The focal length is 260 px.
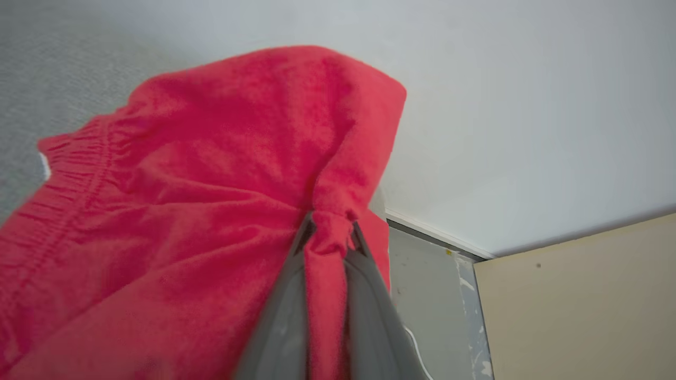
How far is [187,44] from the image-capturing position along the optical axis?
0.34 meters

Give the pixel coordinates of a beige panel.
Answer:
(580, 295)

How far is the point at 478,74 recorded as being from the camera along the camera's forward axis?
349 millimetres

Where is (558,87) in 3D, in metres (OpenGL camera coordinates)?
(0.312, 0.172, -0.352)

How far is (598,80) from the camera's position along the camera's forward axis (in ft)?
1.10

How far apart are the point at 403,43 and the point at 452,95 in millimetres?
109

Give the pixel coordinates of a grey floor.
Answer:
[422,275]

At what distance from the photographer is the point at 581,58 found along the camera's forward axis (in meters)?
0.32

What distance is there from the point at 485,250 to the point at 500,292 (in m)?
0.18

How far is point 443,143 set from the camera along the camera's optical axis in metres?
0.45

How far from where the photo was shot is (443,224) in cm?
65.8

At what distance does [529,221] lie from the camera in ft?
2.04

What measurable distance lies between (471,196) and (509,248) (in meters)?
0.32

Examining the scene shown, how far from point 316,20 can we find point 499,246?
73.8cm

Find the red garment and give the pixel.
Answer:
[211, 184]

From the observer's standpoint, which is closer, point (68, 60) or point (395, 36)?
point (68, 60)

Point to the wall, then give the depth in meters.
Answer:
(528, 106), 0.379 meters

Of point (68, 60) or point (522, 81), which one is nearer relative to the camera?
point (68, 60)

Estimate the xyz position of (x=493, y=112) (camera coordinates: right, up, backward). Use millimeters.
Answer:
(239, 149, -393)

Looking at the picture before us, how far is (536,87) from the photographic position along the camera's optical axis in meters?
0.35

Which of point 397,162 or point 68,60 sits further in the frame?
point 397,162
